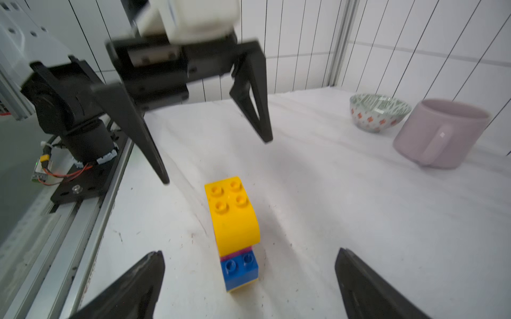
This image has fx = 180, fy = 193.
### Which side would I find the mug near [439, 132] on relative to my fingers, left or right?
right

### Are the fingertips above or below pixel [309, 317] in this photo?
Above.

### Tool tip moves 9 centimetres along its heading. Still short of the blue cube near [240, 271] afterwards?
No.

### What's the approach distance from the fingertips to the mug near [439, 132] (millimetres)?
202

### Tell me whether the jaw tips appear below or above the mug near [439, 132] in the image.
Below.

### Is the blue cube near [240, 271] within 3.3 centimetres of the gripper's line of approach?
No.

